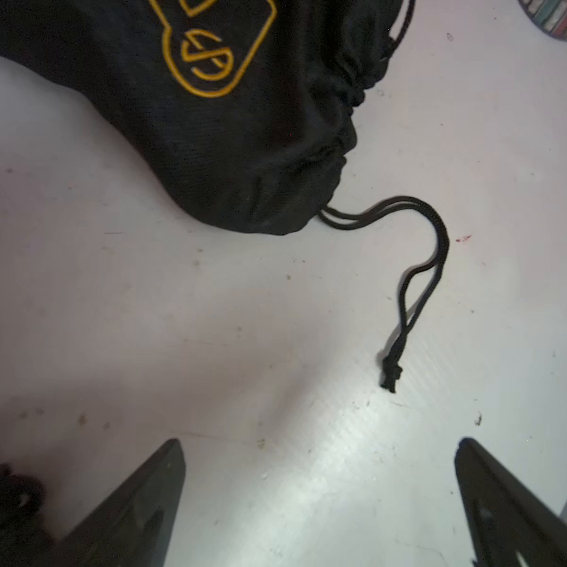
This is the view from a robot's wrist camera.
[INFO] jaw alignment to the black pouch: Left 34 millimetres, up 95 millimetres.
[INFO] the black pouch depth along approach from fingertips: 73 millimetres.
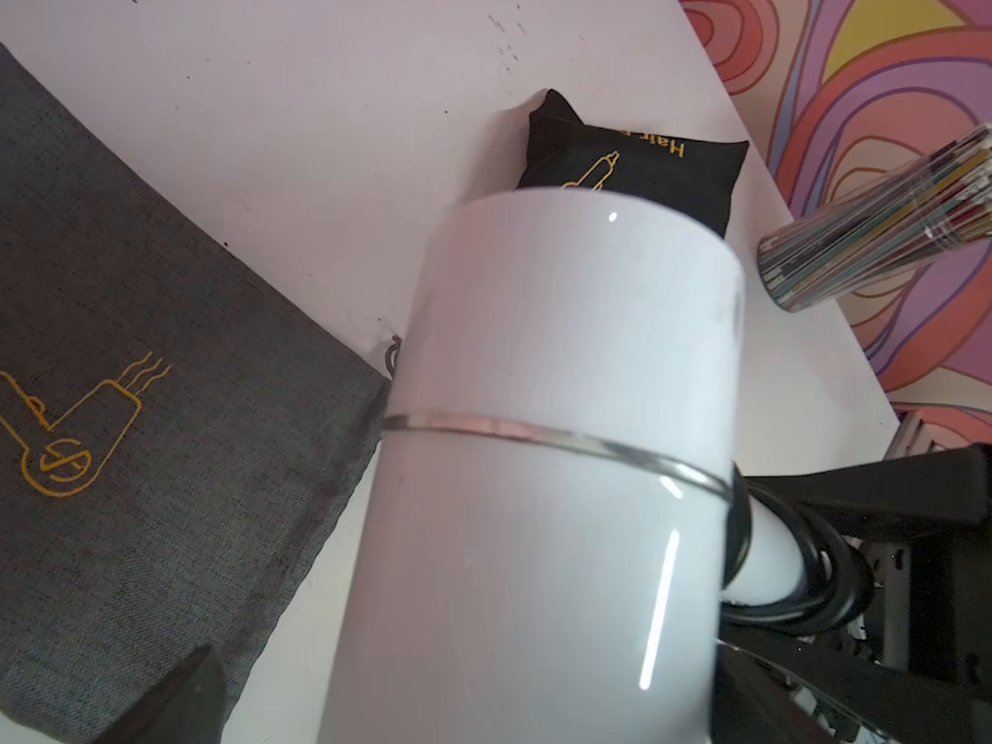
[INFO] jaw alignment to the black pouch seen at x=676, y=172: Right 158 millimetres, up 49 millimetres.
[INFO] the black pouch depth along approach from fingertips: 342 millimetres.
